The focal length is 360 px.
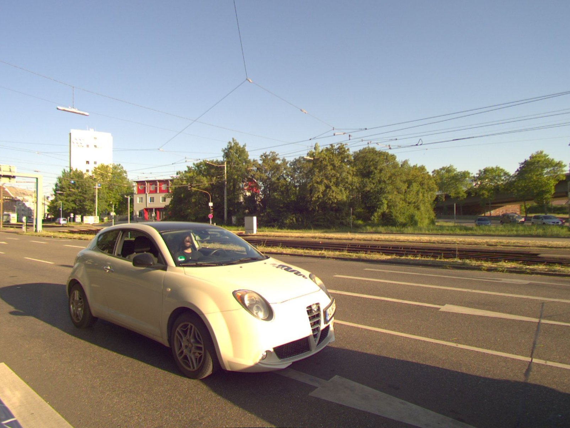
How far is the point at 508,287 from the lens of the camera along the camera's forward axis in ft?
25.7

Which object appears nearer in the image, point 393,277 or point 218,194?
point 393,277

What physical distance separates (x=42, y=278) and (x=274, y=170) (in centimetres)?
4592

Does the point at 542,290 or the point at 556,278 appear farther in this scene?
the point at 556,278

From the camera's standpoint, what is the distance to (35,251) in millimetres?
16911

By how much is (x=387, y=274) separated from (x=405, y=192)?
4236 cm

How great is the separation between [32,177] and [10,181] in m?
1.89

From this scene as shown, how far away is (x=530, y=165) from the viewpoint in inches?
2919

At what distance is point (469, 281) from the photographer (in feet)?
27.9

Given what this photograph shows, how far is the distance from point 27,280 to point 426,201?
53.8 meters

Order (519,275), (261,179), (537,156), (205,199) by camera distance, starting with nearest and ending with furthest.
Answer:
(519,275)
(261,179)
(205,199)
(537,156)

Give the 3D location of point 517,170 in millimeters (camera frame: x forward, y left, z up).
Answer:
(78718, -49064, 8996)

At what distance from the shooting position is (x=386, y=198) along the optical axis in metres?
46.4

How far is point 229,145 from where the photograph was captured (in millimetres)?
61865

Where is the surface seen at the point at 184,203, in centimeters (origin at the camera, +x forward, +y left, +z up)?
(7422, 2147, 220)

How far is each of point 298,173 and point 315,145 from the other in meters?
11.5

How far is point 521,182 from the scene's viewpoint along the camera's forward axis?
76.7 metres

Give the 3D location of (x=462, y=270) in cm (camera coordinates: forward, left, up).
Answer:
(1043, -501, -154)

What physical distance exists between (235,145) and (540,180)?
2412 inches

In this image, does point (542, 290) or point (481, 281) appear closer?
point (542, 290)

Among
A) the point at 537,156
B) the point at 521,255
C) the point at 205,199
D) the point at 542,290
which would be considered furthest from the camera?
the point at 537,156

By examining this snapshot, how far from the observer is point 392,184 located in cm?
5022

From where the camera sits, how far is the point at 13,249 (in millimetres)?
18275
